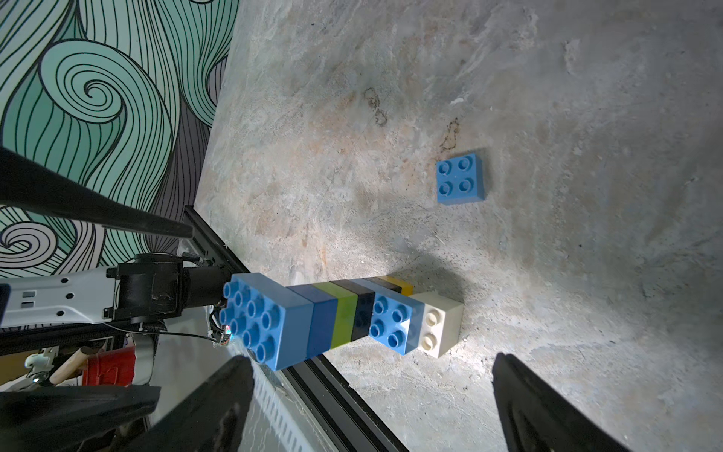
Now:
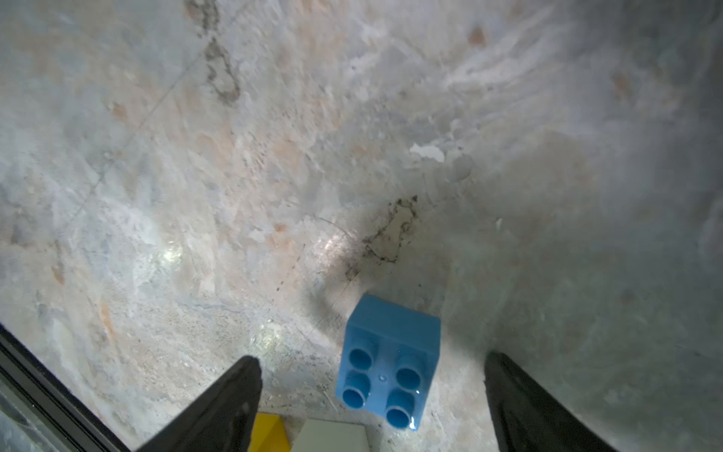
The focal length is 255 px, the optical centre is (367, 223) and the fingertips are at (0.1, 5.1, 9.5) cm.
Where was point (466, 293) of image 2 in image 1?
[488, 142]
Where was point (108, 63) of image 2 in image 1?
[340, 137]
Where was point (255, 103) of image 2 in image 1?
[392, 120]
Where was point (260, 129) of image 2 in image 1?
[395, 128]
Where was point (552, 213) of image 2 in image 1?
[510, 94]
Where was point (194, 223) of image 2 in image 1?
[369, 179]
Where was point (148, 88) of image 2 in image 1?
[354, 137]
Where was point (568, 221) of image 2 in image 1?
[517, 93]
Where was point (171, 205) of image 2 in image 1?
[360, 177]
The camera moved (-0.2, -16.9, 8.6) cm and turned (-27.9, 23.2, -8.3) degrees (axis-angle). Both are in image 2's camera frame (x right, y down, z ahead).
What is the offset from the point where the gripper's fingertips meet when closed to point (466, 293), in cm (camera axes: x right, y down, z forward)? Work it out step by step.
Same point in image 1: (488, 142)
Lens distortion: small
Without the rotation = (488, 142) rotated by (27.9, -23.2, 8.3) degrees = (415, 5)
Shift in y = 5 - 293 = -288 px
Pixels from centre = 5 - 223 = -218 px
Depth = (focal length × move down - pixels from centre × move ahead) / shift = (255 × (-16.9) - (-218) × 8.6) / (-288) = (-4309.5 - (-1874.8)) / (-288) = -2434.7 / (-288) = 8.5 cm
Right of the camera = (x - centre x) × depth / focal length = (466 - 367) × 8.5 / 255 = 3.3 cm
Down from the camera = (y - centre y) × depth / focal length = (293 - 223) × 8.5 / 255 = 2.3 cm
Offset = (right, down, depth) - fingertips = (3.3, 2.3, 8.5) - (0.1, 5.1, 9.5) = (3.2, -2.8, -1.0) cm
Between the fingers? no
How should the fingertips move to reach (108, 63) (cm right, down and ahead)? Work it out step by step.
Same point in image 1: (340, 137)
Lens distortion: small, but non-square pixels can throw off triangulation
Depth by eye ≈ 10.4 cm
Right of the camera ≈ -10.6 cm
Down from the camera ≈ -6.1 cm
Offset = (right, down, depth) - fingertips = (-10.6, -6.1, 10.4) - (0.1, 5.1, 9.5) = (-10.7, -11.2, 0.9) cm
Between the fingers? no
